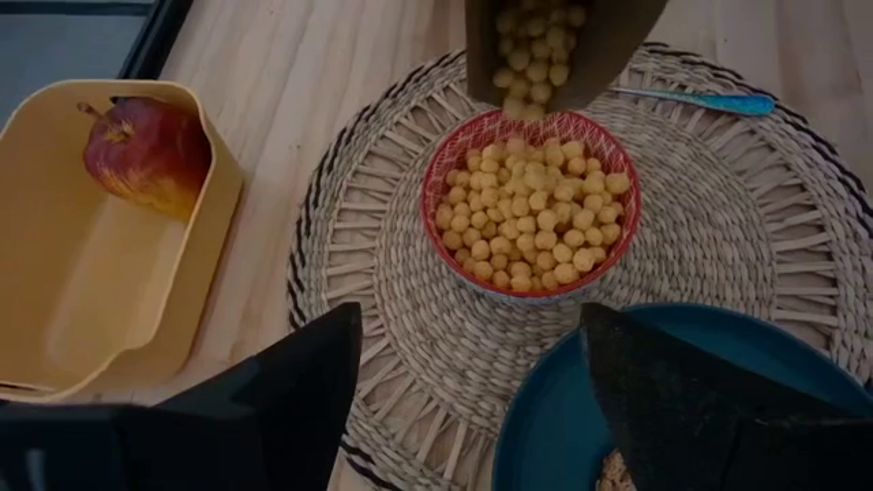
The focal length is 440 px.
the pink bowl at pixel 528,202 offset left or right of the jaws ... Right by 37 millimetres.
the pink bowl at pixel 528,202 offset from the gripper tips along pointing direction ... 137 millimetres.
